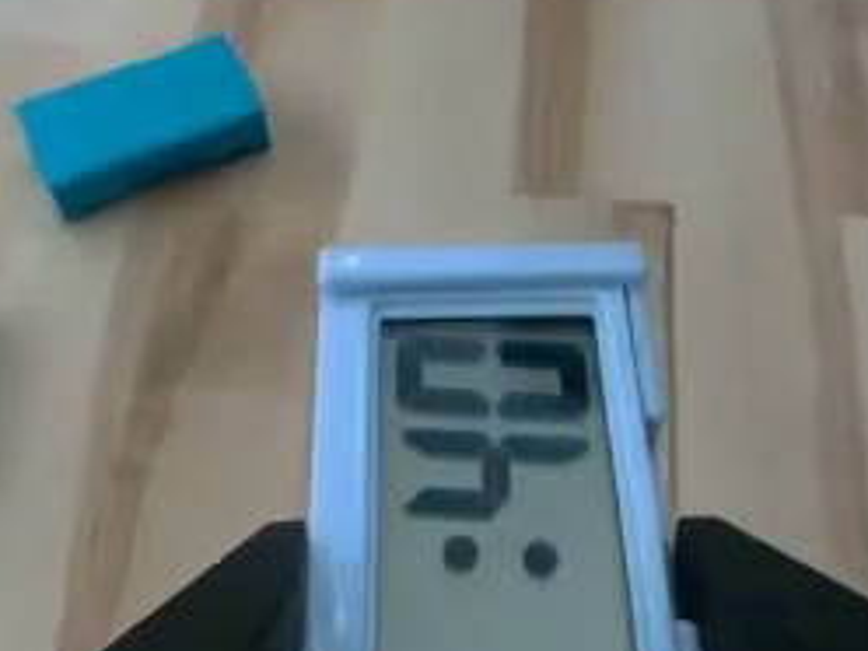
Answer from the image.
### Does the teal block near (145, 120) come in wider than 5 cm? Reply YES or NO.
NO

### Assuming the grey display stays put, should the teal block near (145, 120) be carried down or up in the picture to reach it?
down

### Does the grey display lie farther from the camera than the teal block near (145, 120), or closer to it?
closer

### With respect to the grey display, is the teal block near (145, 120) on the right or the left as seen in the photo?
left

